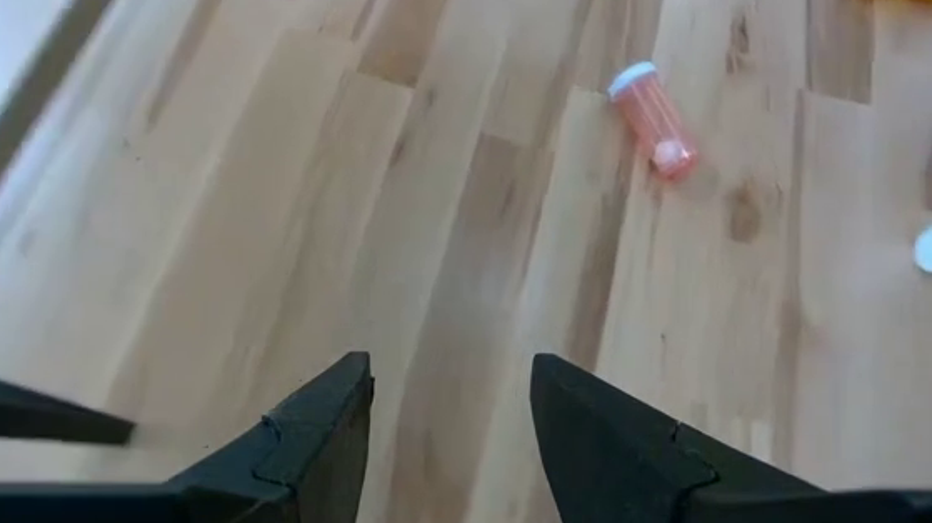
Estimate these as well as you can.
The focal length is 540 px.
For the pink bottle, is its width over 1 centimeter?
A. No
B. Yes
B. Yes
What's the z-distance of the pink bottle from the camera?
A. 29.5 centimeters
B. 17.4 centimeters
C. 10.2 centimeters
A. 29.5 centimeters
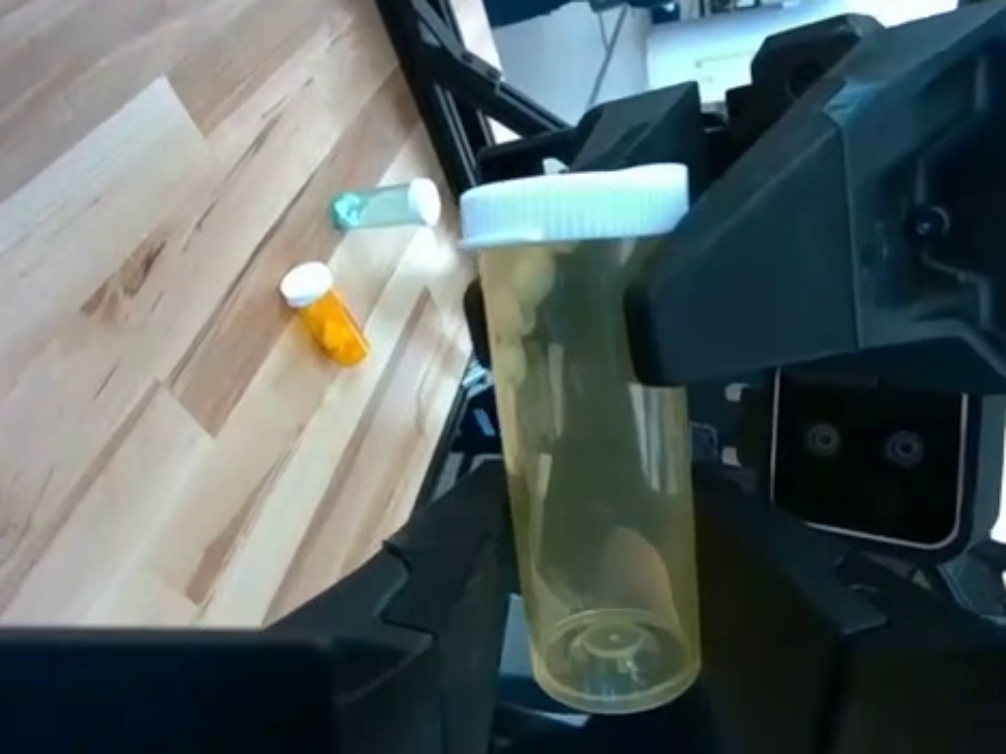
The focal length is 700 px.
What's the z-distance of the white cap from the camera?
A. 8.0 centimeters
B. 4.1 centimeters
A. 8.0 centimeters
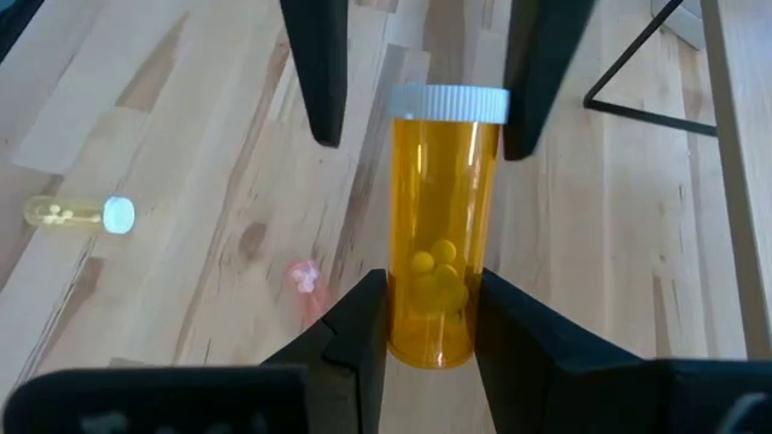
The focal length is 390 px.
What's the z-distance of the orange bottle from the camera?
A. 5.1 centimeters
B. 8.7 centimeters
C. 3.0 centimeters
D. 1.8 centimeters
B. 8.7 centimeters
